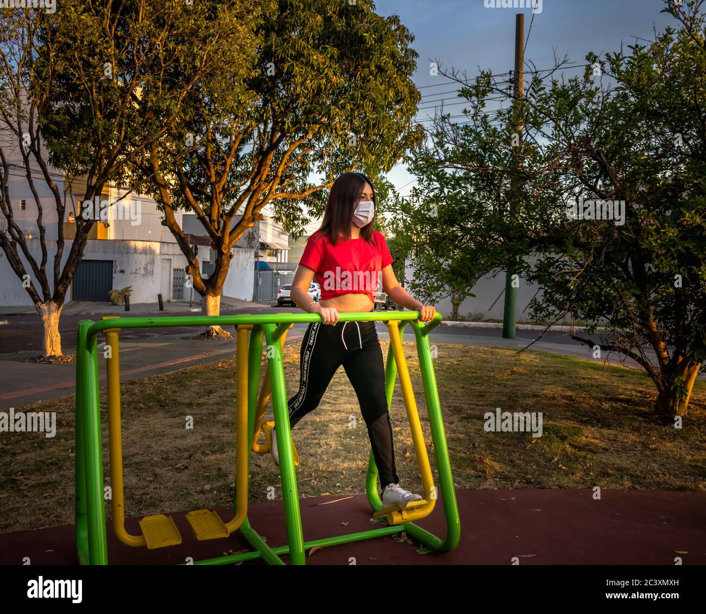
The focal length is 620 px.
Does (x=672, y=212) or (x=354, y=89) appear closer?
(x=672, y=212)

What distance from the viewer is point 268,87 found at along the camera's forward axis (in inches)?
501

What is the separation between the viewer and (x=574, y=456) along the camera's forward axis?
5086 millimetres

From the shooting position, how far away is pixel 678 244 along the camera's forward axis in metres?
4.97

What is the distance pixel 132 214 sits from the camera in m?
32.3

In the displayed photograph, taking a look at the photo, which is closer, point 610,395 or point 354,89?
point 610,395

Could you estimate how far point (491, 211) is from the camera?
6125 millimetres

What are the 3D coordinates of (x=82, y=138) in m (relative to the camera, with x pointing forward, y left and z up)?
(10.56, 4.58, 2.85)

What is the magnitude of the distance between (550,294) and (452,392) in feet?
8.42

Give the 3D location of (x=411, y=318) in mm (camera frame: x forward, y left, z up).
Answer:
(3061, -289, -55)

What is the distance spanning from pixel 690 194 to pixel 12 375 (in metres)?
8.73

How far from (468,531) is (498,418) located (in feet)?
10.0

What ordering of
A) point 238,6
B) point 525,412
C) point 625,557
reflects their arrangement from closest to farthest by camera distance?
point 625,557 < point 525,412 < point 238,6

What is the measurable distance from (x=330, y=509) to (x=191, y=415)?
10.2 feet

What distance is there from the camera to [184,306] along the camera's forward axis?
90.1ft

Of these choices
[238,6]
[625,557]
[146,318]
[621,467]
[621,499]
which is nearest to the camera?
[146,318]

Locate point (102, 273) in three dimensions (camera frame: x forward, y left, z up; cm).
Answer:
(2844, 1138, 155)

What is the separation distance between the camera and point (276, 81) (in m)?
12.8

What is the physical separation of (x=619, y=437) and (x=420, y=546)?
3.23 metres

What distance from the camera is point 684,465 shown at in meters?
4.88

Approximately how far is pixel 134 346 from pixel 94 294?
56.2 feet

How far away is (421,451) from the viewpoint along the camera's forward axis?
3129mm

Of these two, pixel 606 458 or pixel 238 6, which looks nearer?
pixel 606 458
